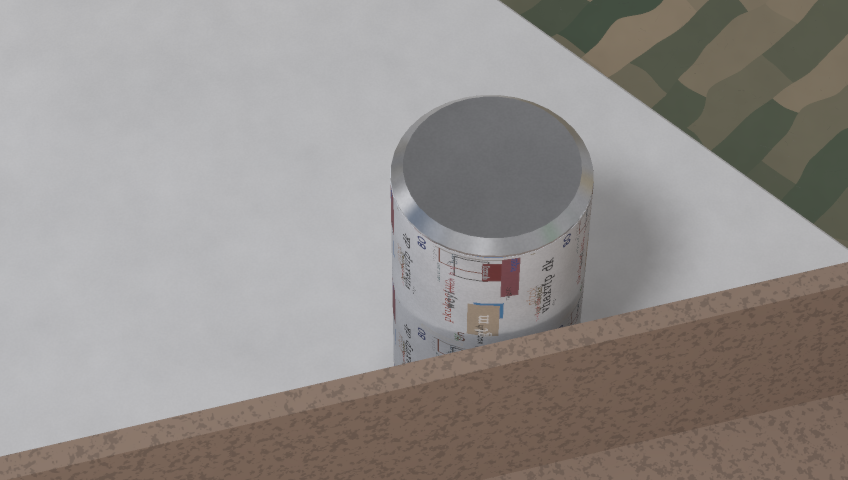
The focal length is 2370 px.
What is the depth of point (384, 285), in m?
0.886
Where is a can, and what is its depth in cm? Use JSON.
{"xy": [487, 226], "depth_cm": 75.1}
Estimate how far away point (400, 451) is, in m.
0.803
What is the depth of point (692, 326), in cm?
78.9
